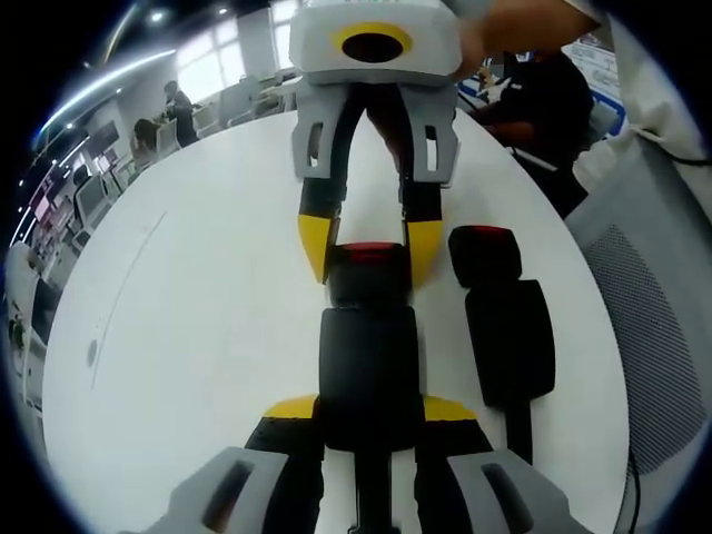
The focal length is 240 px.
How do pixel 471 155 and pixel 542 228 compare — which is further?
pixel 471 155

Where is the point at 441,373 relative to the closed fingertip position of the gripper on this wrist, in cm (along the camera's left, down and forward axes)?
(-4.2, -0.4, 1.7)

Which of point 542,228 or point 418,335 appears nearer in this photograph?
point 418,335

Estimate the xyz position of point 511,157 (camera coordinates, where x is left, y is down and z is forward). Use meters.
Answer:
(-0.247, -0.216, 0.306)

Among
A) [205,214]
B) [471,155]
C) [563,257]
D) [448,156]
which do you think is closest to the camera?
[448,156]

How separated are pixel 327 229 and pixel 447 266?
0.317ft

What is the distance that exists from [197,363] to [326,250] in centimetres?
13.2

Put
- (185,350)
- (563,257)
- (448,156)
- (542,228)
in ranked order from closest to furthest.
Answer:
(448,156), (185,350), (563,257), (542,228)

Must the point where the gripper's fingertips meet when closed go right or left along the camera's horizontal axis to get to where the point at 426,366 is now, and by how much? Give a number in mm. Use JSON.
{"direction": "right", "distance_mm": 33}

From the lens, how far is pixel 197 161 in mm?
383

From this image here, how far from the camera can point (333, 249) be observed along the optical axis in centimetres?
15.7

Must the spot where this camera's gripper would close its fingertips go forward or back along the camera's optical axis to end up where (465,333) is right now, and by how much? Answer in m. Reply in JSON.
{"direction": "forward", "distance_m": 0.031}

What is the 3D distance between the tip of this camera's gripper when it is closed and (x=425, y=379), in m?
0.04

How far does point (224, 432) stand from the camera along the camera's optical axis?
0.369 feet

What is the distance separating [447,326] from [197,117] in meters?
3.52

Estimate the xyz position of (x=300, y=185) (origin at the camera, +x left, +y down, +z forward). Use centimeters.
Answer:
(7.7, -11.6, 25.4)

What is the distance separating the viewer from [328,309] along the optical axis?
0.13m

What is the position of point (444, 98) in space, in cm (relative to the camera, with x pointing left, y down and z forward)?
(-4.6, -10.9, 10.2)

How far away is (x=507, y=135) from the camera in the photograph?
52.9 centimetres

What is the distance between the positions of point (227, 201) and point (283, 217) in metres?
0.11

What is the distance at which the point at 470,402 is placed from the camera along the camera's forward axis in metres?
0.12

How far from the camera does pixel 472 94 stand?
1.67 m

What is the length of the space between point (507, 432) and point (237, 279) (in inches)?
8.99

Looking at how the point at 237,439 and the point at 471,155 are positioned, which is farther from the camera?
the point at 471,155

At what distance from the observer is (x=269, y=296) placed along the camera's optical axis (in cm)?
17.0

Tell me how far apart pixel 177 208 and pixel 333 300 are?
0.33 metres

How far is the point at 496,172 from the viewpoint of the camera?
268mm
